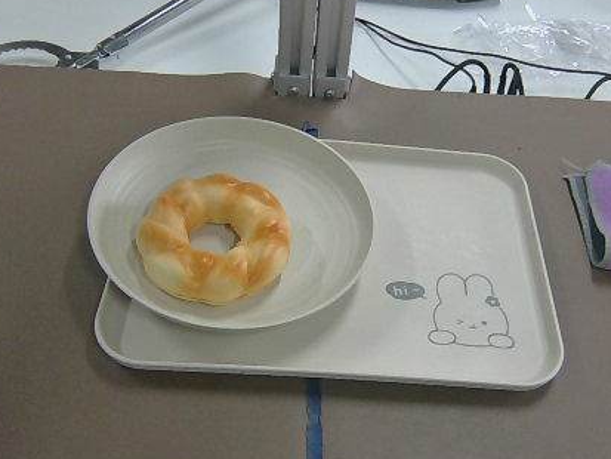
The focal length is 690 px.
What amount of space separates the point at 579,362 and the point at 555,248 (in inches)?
4.07

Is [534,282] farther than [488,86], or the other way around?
[488,86]

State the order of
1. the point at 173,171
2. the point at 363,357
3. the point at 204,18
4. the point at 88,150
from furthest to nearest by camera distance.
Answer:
the point at 204,18 → the point at 88,150 → the point at 173,171 → the point at 363,357

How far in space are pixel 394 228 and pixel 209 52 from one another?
0.432 meters

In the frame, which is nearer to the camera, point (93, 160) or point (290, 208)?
point (290, 208)

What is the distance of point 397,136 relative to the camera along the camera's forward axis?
60.5cm

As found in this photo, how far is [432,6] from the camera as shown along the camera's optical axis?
37.61 inches

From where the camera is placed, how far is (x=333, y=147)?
577mm

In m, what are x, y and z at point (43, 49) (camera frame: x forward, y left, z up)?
(0.820, 0.300, 0.207)

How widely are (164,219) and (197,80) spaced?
8.39 inches

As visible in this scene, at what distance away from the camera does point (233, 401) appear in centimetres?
42.5

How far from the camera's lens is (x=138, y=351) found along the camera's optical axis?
1.448ft

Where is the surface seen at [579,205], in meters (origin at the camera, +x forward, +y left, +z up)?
(0.555, -0.226, 0.020)

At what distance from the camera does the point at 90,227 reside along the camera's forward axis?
46.1 centimetres

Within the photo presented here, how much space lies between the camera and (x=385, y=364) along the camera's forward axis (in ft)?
1.459

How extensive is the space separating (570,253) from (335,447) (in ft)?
0.811

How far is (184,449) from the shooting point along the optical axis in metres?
0.404

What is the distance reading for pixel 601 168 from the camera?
1.887 ft

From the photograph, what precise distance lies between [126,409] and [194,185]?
16.0cm

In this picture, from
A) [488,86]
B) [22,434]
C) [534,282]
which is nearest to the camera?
[22,434]

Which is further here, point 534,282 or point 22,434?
point 534,282

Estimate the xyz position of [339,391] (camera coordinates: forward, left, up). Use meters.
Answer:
(0.433, -0.022, -0.103)

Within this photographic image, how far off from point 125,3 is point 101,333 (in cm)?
59.9
